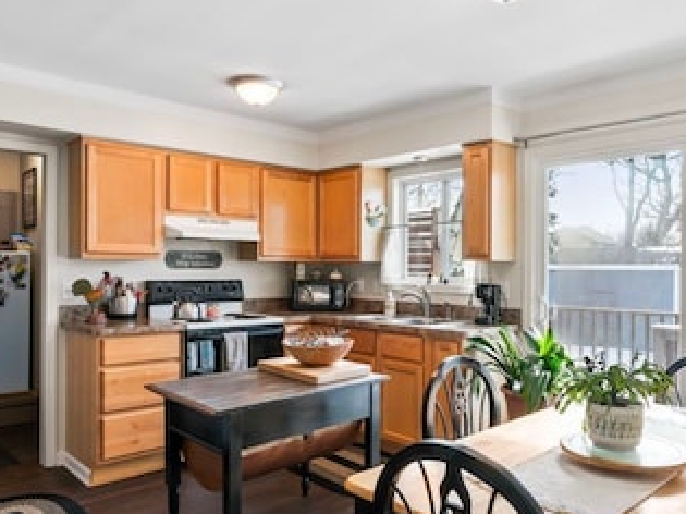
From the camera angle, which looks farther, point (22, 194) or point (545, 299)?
point (22, 194)

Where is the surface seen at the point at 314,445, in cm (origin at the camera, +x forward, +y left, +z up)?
(298, 14, -94)

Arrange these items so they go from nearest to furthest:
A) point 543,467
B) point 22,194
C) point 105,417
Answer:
1. point 543,467
2. point 105,417
3. point 22,194

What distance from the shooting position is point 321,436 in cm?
301

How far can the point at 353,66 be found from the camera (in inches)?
137

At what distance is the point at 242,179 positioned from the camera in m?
4.72

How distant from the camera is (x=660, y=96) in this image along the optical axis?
3.40 meters

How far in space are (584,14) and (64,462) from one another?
406 cm

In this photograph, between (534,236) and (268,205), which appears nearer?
(534,236)

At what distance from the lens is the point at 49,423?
402 centimetres

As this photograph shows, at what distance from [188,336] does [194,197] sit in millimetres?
1080

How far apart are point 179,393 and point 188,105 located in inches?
95.0

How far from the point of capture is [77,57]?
3358mm

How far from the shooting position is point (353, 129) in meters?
4.86

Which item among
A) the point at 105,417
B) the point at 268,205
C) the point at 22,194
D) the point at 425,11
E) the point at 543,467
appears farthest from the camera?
the point at 22,194

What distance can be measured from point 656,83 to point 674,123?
0.82 feet

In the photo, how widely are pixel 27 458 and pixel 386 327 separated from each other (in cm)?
266

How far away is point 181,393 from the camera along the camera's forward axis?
2.58 metres

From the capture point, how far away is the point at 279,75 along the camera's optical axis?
11.9ft

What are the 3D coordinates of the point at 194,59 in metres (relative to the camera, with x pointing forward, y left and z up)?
(3.37, 0.82, 1.10)

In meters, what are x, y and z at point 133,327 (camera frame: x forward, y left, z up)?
(3.75, 1.30, -0.44)

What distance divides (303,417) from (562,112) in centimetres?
260

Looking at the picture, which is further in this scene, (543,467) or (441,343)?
(441,343)
